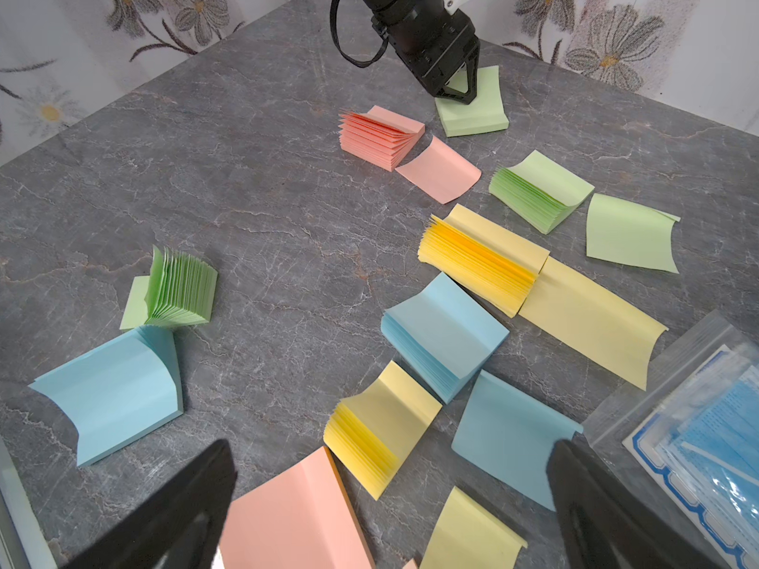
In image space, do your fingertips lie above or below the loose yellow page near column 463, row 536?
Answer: Above.
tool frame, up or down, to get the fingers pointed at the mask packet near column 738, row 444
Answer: Down.
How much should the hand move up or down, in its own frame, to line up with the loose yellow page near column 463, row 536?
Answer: Down: 15.6 centimeters.
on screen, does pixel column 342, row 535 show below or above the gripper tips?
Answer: Below.
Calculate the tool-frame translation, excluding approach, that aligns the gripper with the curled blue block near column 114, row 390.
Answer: Left: 22.6 centimeters, down: 10.5 centimeters.
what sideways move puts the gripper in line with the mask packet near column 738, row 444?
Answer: Right: 24.3 centimeters.
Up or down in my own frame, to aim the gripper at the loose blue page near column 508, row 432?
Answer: Down.
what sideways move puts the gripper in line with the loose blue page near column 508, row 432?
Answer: Right: 8.8 centimeters.
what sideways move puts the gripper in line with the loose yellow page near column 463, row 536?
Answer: Right: 4.8 centimeters.
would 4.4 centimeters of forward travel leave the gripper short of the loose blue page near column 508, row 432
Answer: Yes.
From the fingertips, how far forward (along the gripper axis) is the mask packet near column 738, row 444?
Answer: 9.1 centimeters.
